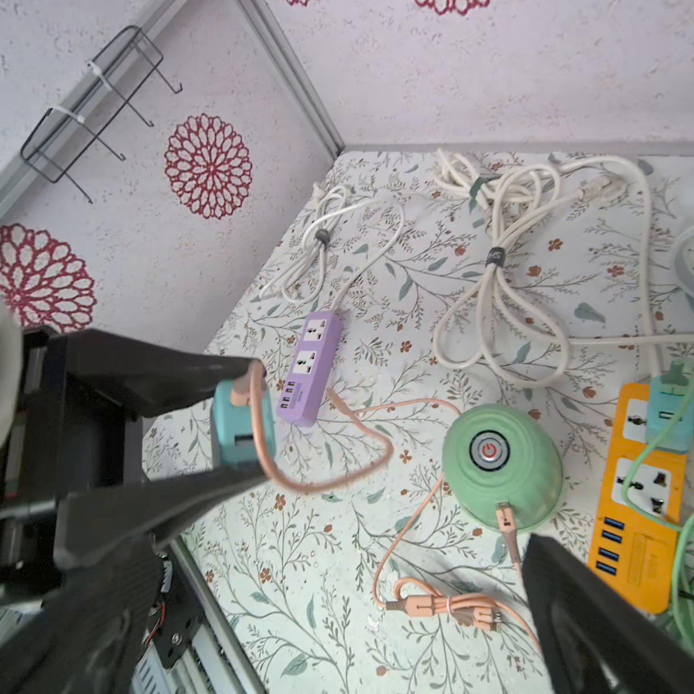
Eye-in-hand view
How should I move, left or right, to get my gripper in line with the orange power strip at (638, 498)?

Right.

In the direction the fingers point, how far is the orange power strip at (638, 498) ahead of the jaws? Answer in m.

0.157 meters.

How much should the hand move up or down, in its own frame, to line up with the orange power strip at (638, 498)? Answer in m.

0.149 meters down.

